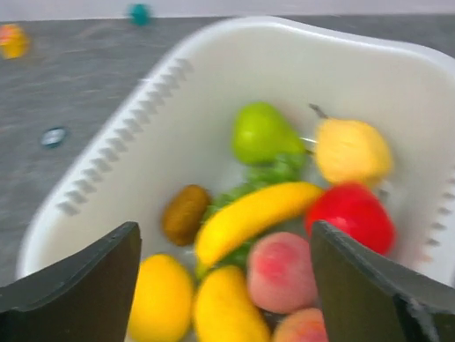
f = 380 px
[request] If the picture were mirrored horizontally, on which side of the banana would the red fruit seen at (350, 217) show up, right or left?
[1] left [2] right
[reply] [1]
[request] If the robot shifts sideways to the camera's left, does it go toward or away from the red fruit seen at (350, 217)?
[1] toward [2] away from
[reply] [2]
